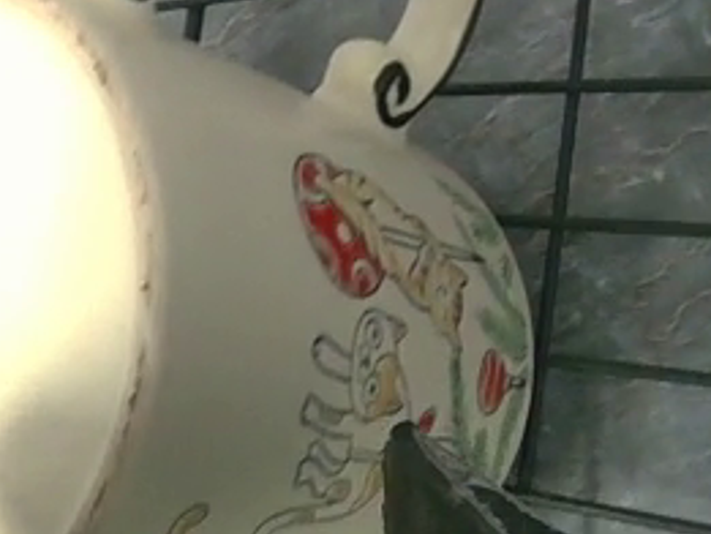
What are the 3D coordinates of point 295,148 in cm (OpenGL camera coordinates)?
(-0.9, 1.7, -17.5)

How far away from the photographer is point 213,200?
15.2 centimetres

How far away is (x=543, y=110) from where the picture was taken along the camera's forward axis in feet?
0.865

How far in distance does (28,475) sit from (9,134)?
44mm

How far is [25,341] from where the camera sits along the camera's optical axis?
0.146 metres

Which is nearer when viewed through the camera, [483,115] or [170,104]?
[170,104]

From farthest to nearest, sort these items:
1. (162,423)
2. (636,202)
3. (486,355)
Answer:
1. (636,202)
2. (486,355)
3. (162,423)

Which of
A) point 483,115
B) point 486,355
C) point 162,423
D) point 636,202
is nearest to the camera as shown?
point 162,423

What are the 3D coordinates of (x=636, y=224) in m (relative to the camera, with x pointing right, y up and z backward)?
(0.055, 0.008, -0.246)

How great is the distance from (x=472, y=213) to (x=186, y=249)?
86mm

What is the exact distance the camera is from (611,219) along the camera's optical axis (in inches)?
9.92

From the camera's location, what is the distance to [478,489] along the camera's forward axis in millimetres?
120

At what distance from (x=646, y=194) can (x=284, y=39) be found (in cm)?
10.1

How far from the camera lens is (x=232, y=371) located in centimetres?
15.0

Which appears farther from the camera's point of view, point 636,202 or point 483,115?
point 483,115

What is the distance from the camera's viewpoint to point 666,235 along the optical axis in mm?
245

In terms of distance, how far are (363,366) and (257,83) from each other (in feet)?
0.152

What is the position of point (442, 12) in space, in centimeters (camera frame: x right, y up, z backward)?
(1.4, 4.4, -21.3)

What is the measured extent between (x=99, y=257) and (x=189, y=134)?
2.1cm

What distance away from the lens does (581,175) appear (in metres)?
0.256

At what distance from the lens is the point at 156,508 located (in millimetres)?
144

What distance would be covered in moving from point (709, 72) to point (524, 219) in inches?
1.78
